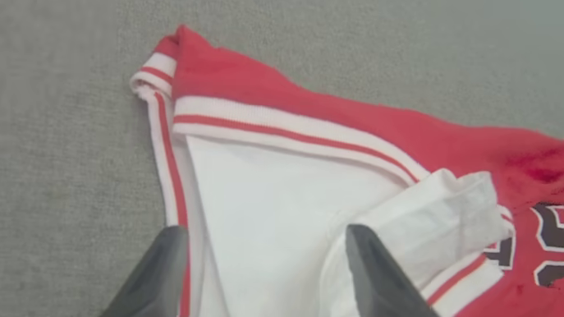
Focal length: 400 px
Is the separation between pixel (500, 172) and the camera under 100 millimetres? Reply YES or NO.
NO
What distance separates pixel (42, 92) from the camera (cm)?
16 centimetres
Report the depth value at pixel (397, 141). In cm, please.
19 centimetres
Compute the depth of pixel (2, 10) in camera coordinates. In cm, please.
17 centimetres
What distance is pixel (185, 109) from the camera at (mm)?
161 millimetres
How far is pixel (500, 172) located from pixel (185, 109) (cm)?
17 centimetres
